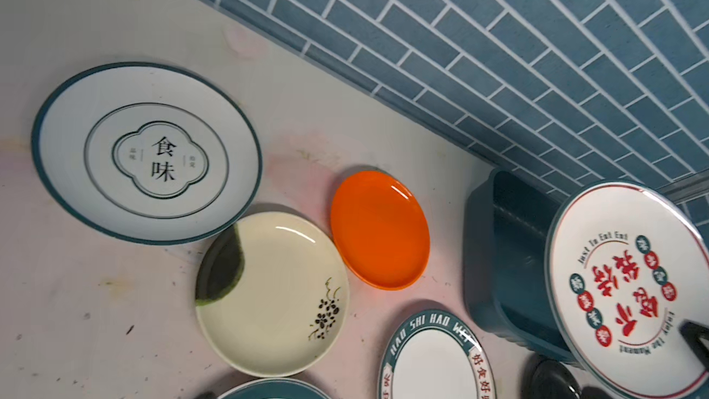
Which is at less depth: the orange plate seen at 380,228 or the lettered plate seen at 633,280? The lettered plate
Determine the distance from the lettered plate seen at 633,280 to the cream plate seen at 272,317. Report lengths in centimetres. Roughly 35.7 centimetres
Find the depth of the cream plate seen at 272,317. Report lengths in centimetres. Roughly 36.6 centimetres
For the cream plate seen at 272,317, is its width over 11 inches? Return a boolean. False
